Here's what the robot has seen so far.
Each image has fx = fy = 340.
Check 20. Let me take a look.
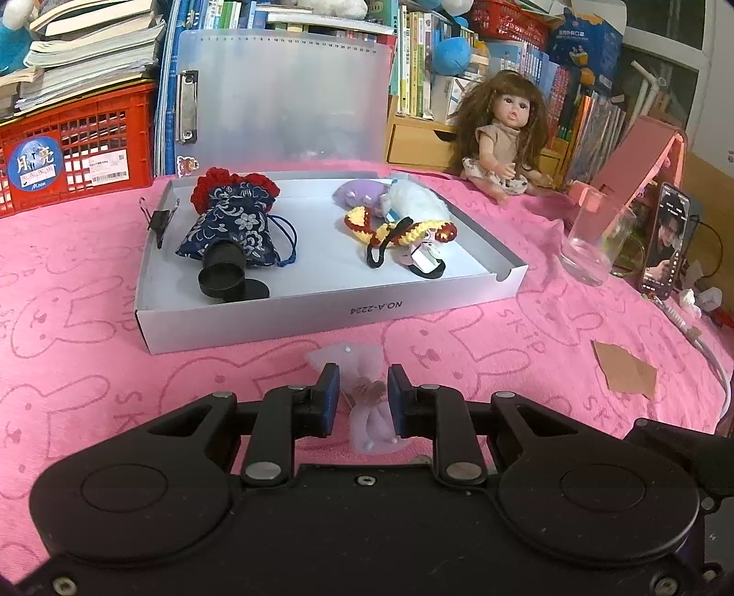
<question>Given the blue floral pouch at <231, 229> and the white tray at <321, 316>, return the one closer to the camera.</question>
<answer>the white tray</answer>
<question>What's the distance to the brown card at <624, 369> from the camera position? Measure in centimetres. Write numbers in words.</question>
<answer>twenty-four centimetres</answer>
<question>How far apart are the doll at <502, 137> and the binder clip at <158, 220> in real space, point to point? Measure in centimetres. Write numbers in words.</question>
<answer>fifty-four centimetres</answer>
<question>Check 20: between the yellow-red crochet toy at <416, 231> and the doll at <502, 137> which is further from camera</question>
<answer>the doll</answer>
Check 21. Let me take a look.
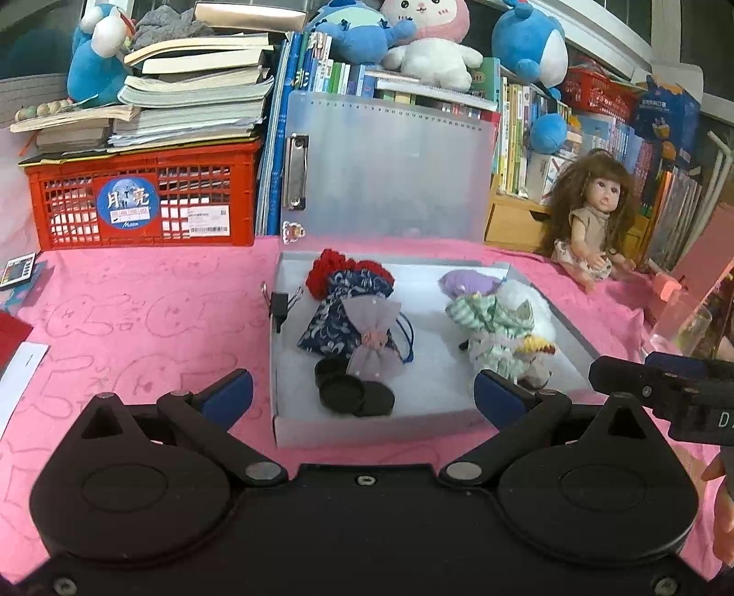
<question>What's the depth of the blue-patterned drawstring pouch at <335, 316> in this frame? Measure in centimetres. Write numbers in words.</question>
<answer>twenty-eight centimetres</answer>
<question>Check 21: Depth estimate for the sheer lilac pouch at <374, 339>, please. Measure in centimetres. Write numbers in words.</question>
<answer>twenty-six centimetres</answer>
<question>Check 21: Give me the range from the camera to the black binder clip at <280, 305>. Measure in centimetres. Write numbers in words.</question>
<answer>twenty-eight centimetres</answer>
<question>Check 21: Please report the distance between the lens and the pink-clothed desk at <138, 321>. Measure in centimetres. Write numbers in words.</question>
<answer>twenty-eight centimetres</answer>
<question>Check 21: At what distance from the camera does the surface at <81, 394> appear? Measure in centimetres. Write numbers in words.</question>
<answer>nineteen centimetres</answer>
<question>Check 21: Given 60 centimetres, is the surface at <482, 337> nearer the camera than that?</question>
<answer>yes</answer>
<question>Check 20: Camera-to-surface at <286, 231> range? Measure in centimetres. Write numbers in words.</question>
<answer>thirty centimetres</answer>
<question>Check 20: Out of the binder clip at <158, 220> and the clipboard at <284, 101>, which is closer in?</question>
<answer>the binder clip</answer>
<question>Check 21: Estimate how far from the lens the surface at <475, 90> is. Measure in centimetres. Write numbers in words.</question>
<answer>fifty-one centimetres</answer>
